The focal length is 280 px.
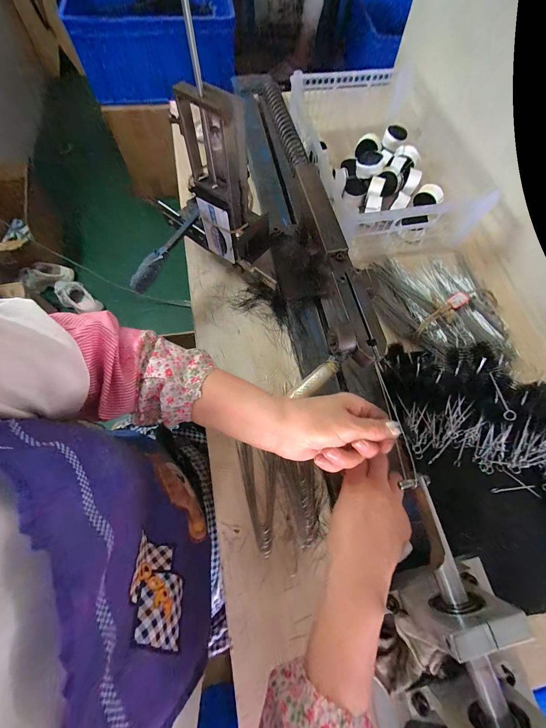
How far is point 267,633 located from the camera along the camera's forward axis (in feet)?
1.098

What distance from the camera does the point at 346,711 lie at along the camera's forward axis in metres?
0.213

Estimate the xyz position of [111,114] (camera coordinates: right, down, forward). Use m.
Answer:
(-0.679, -1.051, 1.181)

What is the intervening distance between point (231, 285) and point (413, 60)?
1.936ft

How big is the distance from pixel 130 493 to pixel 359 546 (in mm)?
211

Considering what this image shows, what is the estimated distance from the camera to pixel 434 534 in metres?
0.250

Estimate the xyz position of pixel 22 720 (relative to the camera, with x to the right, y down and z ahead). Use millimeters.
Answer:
(-105, 150, 118)

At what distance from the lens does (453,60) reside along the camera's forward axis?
0.523 m

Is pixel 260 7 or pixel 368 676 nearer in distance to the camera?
pixel 368 676

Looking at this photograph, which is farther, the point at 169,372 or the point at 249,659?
the point at 249,659

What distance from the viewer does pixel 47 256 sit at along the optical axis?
3.996 ft

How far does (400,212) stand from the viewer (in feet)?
1.451

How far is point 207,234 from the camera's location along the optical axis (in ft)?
1.347

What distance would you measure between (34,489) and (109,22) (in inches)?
60.12

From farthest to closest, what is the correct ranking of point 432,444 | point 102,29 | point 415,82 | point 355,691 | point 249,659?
point 102,29 > point 415,82 > point 432,444 > point 249,659 > point 355,691

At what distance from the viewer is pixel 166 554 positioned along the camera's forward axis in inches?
9.32

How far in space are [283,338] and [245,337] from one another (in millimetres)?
65

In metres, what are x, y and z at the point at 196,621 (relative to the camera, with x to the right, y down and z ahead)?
(-0.063, 0.212, 0.231)

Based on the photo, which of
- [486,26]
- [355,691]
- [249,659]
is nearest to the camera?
[355,691]

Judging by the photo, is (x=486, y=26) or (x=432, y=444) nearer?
(x=432, y=444)

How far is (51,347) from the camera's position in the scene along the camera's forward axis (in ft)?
0.726

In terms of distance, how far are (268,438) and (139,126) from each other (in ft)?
4.989

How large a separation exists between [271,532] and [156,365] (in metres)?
0.266
